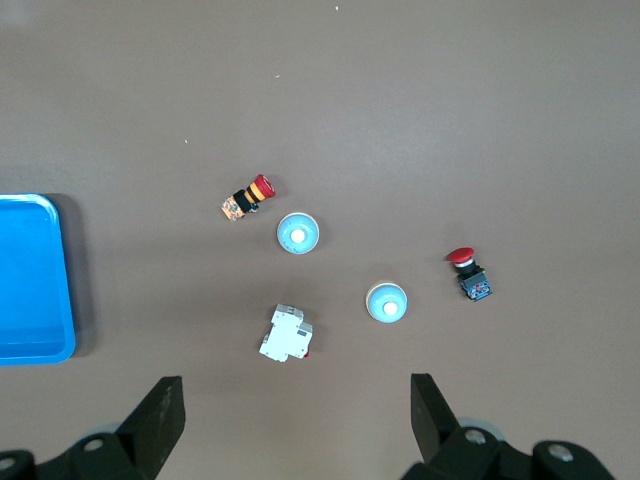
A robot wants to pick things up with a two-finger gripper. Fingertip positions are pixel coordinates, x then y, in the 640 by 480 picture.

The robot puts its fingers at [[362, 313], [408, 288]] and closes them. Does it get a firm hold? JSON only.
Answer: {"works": true}

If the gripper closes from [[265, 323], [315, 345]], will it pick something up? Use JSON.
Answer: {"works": true}

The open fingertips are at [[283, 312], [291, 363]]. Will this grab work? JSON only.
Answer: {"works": false, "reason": "finger_hits_object"}

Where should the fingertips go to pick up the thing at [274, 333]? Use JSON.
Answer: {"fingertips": [[261, 326], [316, 337]]}

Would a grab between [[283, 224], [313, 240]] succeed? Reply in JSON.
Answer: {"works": false, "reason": "too_narrow"}

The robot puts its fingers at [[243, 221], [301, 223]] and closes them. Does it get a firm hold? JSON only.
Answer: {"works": false, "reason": "finger_hits_object"}

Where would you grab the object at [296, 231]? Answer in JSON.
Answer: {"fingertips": [[274, 221], [322, 243]]}

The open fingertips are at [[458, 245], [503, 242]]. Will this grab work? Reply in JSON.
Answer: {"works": false, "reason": "slips"}

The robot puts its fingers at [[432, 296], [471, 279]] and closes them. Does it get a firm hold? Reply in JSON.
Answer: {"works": false, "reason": "finger_hits_object"}

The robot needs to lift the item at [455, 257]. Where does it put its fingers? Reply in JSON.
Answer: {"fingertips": [[450, 280], [484, 264]]}

